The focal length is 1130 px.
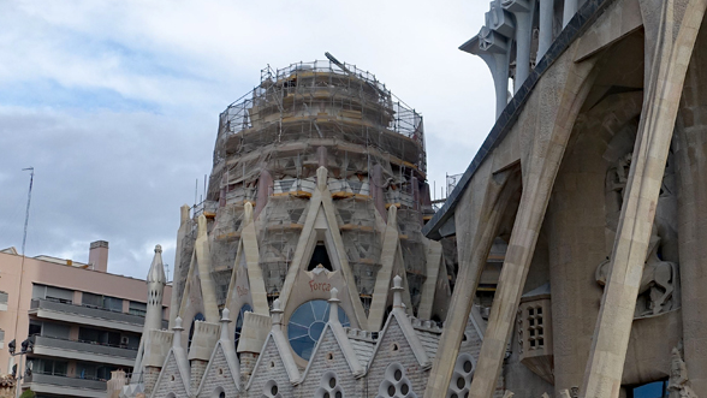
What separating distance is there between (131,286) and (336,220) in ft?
61.4

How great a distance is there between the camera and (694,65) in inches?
914

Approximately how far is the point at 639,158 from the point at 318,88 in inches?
1022

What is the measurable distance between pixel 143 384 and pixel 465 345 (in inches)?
549

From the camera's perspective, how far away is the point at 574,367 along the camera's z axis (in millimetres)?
24277

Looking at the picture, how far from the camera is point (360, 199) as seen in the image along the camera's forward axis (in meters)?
41.7

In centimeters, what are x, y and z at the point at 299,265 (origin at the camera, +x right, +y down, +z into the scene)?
(-184, 228, 3951)

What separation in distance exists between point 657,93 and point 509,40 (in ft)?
26.5

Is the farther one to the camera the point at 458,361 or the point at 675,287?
the point at 458,361

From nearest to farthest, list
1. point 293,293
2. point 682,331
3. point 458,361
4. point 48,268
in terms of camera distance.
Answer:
point 682,331
point 458,361
point 293,293
point 48,268

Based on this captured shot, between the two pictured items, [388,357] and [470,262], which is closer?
[470,262]

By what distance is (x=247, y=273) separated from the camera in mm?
39547

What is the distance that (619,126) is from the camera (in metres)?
25.3

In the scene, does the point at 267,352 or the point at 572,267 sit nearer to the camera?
the point at 572,267

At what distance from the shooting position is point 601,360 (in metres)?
18.9

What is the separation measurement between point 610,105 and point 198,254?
20.5 metres

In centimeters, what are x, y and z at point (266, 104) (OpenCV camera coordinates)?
(-343, -376, 4481)

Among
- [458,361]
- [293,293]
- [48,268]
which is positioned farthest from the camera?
[48,268]

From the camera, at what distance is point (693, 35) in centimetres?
2016

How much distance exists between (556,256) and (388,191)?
60.6 feet

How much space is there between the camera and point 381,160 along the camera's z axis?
1745 inches

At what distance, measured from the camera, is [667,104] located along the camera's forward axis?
19.9 m

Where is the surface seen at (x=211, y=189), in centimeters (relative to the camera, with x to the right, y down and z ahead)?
(-583, -41, 4688)
